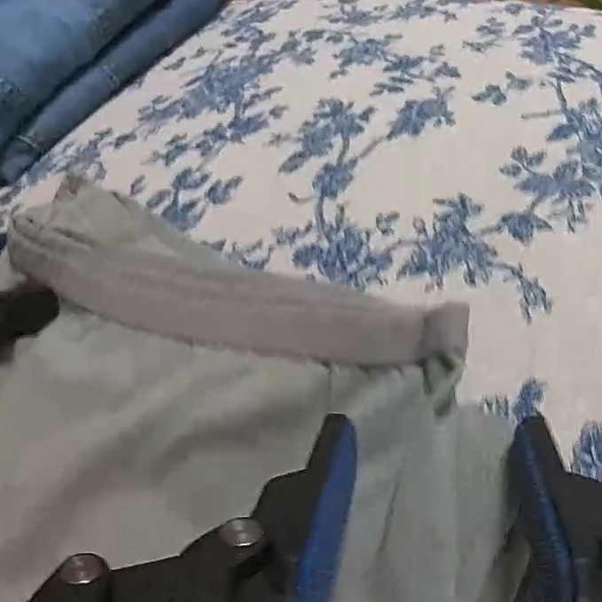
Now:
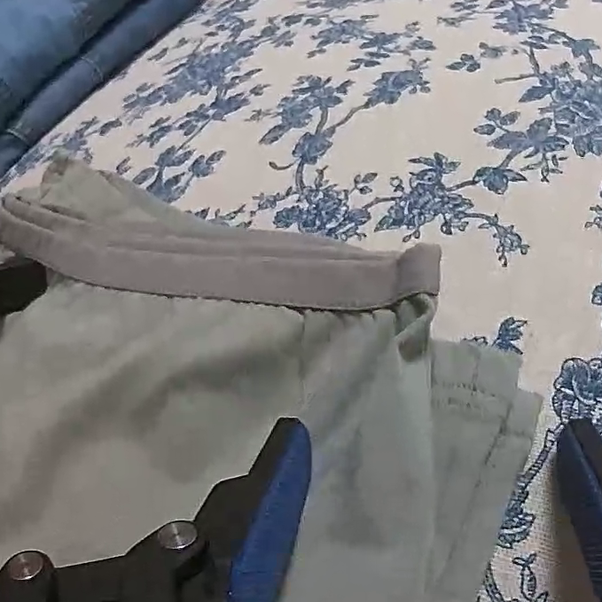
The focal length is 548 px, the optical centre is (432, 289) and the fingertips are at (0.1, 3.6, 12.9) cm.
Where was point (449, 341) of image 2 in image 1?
[473, 403]
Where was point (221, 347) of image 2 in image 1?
[240, 398]
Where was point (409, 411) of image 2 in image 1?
[434, 470]
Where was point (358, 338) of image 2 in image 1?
[384, 395]
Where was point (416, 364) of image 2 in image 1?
[441, 425]
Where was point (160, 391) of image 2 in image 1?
[177, 441]
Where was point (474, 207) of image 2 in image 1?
[498, 256]
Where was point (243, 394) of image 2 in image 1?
[262, 448]
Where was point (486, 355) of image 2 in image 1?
[509, 421]
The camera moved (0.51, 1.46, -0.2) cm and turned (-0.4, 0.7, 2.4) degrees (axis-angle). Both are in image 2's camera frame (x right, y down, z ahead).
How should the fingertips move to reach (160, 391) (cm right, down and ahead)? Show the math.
Same point in image 1: (177, 441)
Lens distortion: too large to triangulate
Depth by eye ≈ 13.0 cm
Right of the camera ≈ -7.2 cm
Down from the camera ≈ 2.7 cm
From the fingertips = (right, down, depth) - fingertips = (-7.2, 2.7, 13.0) - (0.1, 3.6, 12.9) = (-7.3, -0.9, 0.1) cm
If I closed now, would that point be between the fingertips? no
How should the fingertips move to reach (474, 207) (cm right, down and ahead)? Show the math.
Same point in image 1: (498, 256)
Lens distortion: small
Without the rotation = (498, 256) rotated by (0.4, -0.7, -2.4) degrees = (490, 250)
Disparity in y = 250 - 207 = 43 px
Pixels from centre = 250 - 289 = -39 px
Depth = (focal length · move down - pixels from centre · move ahead) / disparity = (548 · 1.46 - (-39) · (-0.2)) / 43 = (800.08 - 7.8) / 43 = 792.28 / 43 = 18.4 cm
Right of the camera = (x - centre x) · depth / focal length = (474 - 432) · 18.4 / 548 = 1.4 cm
Down from the camera = (y - centre y) · depth / focal length = (207 - 289) · 18.4 / 548 = -2.8 cm
From the fingertips = (right, down, depth) - fingertips = (1.4, -2.8, 18.4) - (0.1, 3.6, 12.9) = (1.3, -6.4, 5.5) cm
If I closed now, would that point be between the fingertips? no
